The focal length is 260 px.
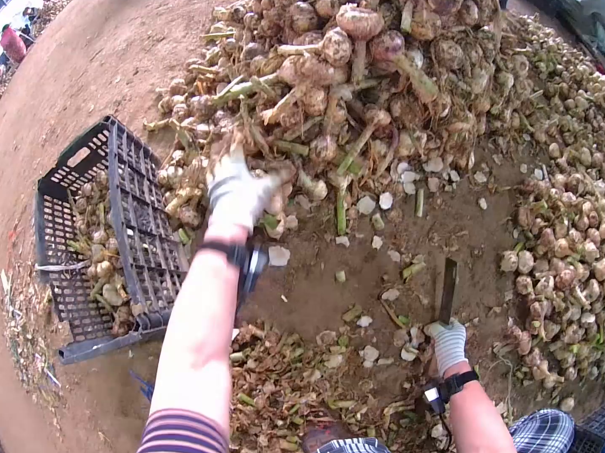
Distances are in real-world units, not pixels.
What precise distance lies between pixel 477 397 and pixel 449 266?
0.833 ft

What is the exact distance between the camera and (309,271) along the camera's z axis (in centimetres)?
51.6

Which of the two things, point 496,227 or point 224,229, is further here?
point 496,227

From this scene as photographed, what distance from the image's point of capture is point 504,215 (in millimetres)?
496

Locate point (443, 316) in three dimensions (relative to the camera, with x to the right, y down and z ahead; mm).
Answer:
(281, 178, 444)

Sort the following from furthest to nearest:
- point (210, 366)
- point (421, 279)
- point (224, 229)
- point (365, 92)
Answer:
point (421, 279) > point (365, 92) > point (224, 229) > point (210, 366)

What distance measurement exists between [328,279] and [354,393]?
0.256m

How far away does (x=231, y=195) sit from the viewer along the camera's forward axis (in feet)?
1.142

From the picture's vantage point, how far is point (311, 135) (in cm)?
43.1

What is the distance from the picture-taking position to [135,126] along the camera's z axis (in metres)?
0.634

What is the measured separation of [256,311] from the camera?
0.504m

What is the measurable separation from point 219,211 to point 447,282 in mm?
424

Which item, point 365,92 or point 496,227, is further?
point 496,227

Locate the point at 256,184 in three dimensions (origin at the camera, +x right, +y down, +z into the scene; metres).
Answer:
(-0.064, -0.058, 0.357)

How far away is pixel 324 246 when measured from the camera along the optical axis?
51.8cm

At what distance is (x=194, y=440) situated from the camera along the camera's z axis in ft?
0.485

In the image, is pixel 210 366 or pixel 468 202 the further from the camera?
pixel 468 202

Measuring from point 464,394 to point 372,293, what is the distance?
0.272 meters

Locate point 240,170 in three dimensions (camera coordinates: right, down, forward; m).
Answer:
(-0.087, -0.080, 0.356)

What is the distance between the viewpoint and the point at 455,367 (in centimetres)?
35.2

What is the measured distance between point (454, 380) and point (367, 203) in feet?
1.242

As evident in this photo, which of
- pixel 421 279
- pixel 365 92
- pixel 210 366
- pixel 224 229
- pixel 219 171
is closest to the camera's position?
pixel 210 366

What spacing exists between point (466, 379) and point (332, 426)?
0.288 meters
